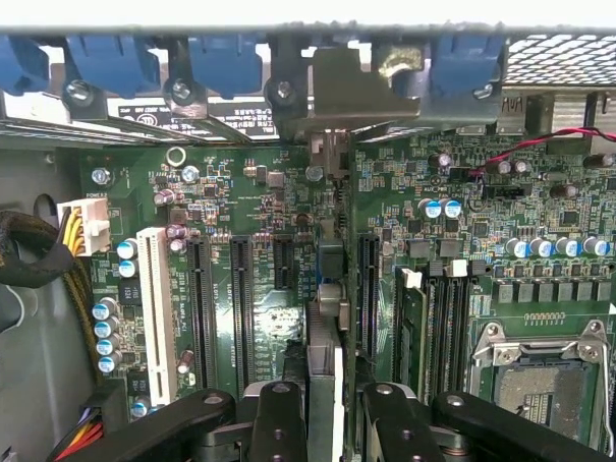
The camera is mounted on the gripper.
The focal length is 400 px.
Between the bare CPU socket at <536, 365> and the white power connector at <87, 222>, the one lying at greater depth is the bare CPU socket.
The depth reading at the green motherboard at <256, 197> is 19.4 centimeters.
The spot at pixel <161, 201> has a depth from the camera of 18.8 centimeters.
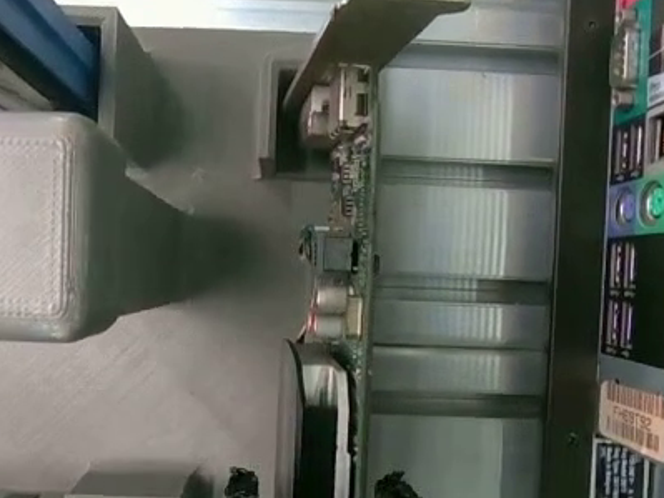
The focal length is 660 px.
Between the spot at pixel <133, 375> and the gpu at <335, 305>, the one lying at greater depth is the spot at pixel <133, 375>.
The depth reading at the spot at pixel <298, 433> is 14.4 centimeters.
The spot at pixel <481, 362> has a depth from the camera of 22.9 centimeters.
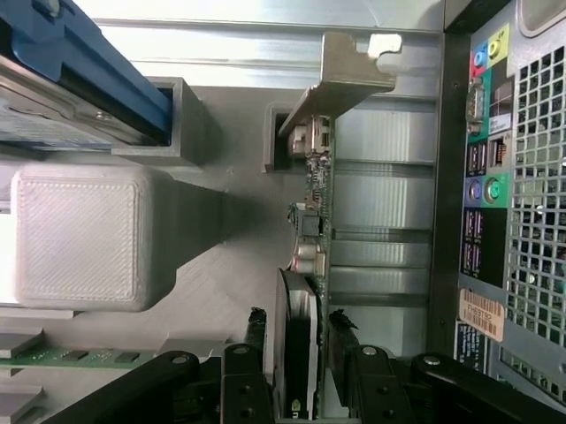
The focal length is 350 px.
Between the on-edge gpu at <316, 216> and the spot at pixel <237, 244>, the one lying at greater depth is the spot at pixel <237, 244>.
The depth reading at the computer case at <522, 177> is 14.7 centimeters.
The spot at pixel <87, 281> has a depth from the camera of 6.4 centimeters.
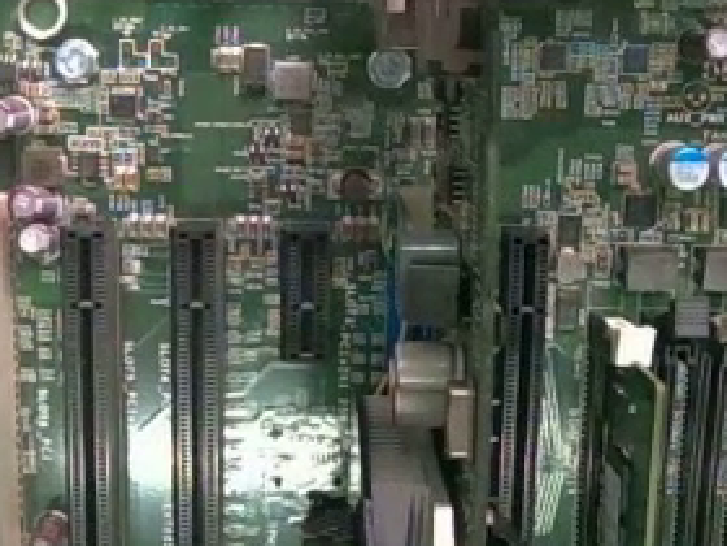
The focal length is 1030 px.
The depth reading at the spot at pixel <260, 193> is 19.6 centimeters.
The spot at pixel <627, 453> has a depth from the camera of 19.0 centimeters.
